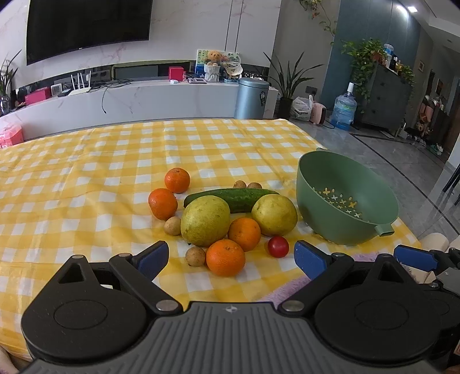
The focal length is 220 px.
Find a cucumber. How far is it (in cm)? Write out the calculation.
Position in the image: (240, 200)
Edge pixels: (231, 188), (231, 212)
Apparent size = 212 - 188 = 24 px
Physical size ≈ 3.7 cm
Depth = focal length * physical size / apparent size = 220 * 3.7 / 24 = 33.9 cm
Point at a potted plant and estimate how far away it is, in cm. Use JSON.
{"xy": [288, 82], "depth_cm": 185.2}
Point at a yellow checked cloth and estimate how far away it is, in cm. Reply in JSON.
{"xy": [74, 192], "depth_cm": 31.5}
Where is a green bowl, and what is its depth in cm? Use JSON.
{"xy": [347, 204], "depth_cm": 39.3}
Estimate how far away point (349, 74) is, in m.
2.072
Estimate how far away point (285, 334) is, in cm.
4.7
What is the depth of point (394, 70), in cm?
206.1
